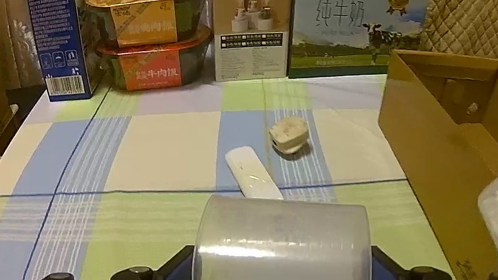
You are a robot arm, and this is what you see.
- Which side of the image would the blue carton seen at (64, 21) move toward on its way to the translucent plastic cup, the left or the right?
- right
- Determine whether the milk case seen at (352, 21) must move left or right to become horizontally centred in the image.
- left
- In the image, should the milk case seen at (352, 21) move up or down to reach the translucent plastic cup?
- down
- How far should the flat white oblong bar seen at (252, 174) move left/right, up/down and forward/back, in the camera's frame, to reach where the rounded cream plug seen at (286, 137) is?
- 41 millimeters to the right, 47 millimeters up and 31 millimeters forward
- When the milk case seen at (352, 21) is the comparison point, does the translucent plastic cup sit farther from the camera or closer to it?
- closer
